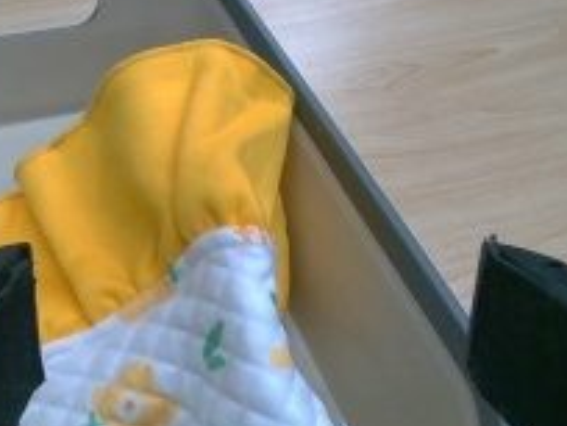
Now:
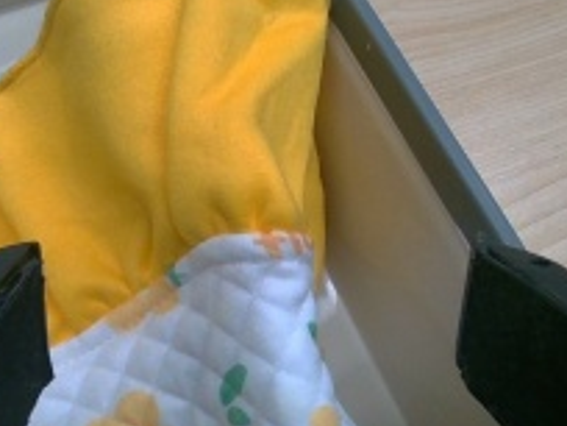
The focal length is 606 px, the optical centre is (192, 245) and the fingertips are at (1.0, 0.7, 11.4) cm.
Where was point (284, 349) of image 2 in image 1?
[252, 304]
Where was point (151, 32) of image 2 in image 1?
[169, 102]
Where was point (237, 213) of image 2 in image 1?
[223, 212]
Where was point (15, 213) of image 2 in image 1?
[53, 234]
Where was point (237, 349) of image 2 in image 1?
[217, 311]
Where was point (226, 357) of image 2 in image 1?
[209, 320]
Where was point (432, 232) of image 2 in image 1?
[380, 282]
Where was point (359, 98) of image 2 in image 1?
[318, 174]
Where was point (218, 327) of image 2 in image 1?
[204, 300]
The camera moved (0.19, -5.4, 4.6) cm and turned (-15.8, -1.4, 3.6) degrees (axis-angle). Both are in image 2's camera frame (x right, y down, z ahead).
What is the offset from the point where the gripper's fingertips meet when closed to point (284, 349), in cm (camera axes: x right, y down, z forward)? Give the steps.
Match in image 1: (252, 304)
Lens distortion: small
Corrected for the turn = (252, 304) rotated by (15.8, 1.4, -3.6) degrees = (266, 131)
Parallax in y = 131 − 349 = -218 px
Pixels from centre = 131 − 245 = -114 px
Depth = (focal length × move down − pixels from centre × move ahead) ÷ parallax = (606 × (-5.4) − (-114) × 4.6) ÷ (-218) = (-3272.4 − (-524.4)) ÷ (-218) = -2748 ÷ (-218) = 12.6 cm
Right of the camera = (x − centre x) × depth ÷ focal length = (284 − 192) × 12.6 ÷ 606 = 1.9 cm
Down from the camera = (y − centre y) × depth ÷ focal length = (349 − 245) × 12.6 ÷ 606 = 2.2 cm
From the fingertips = (right, down, depth) − fingertips = (1.9, 2.2, 12.6) − (1.0, 0.7, 11.4) = (0.9, 1.5, 1.2) cm
Would closing now pinch that exact spot? maybe
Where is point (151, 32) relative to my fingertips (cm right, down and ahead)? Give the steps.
Match in image 1: (169, 102)
Lens distortion: small
Corrected for the turn = (169, 102) rotated by (15.8, 1.4, -3.6) degrees = (167, -90)
Parallax in y = -90 − 32 = -122 px
Pixels from centre = -90 − 245 = -335 px
Depth = (focal length × move down − pixels from centre × move ahead) ÷ parallax = (606 × (-5.4) − (-335) × 4.6) ÷ (-122) = (-3272.4 − (-1541)) ÷ (-122) = -1731.4 ÷ (-122) = 14.2 cm
Right of the camera = (x − centre x) × depth ÷ focal length = (151 − 192) × 14.2 ÷ 606 = -1.0 cm
Down from the camera = (y − centre y) × depth ÷ focal length = (32 − 245) × 14.2 ÷ 606 = -5.0 cm
From the fingertips = (right, down, depth) − fingertips = (-1.0, -5.0, 14.2) − (1.0, 0.7, 11.4) = (-2.0, -5.7, 2.8) cm
Would closing now pinch that exact spot? no
